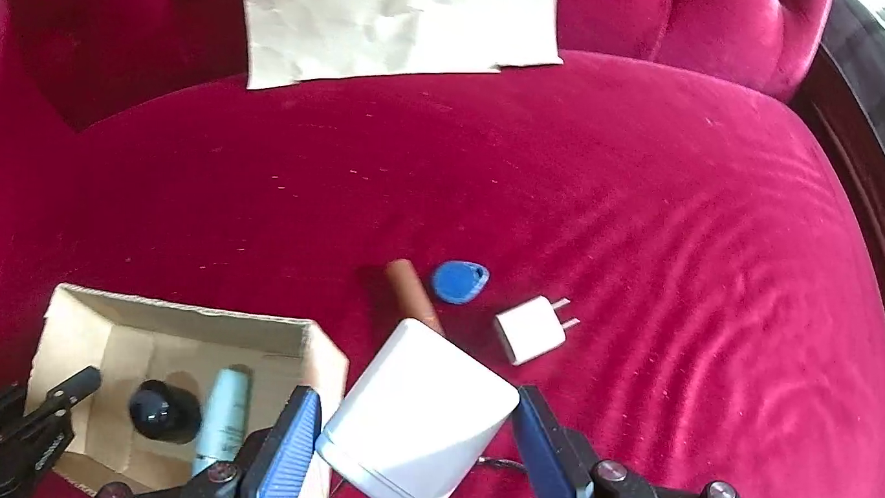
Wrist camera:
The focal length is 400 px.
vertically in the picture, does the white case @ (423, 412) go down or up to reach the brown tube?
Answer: up
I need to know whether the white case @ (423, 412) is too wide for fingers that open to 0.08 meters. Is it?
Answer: no
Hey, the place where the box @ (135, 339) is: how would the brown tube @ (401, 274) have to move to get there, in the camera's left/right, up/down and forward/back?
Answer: 0.204 meters left, 0.046 meters down, 0.004 meters forward
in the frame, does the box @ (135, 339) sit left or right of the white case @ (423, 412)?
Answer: left
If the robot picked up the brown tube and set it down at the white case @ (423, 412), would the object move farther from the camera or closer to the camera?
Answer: closer
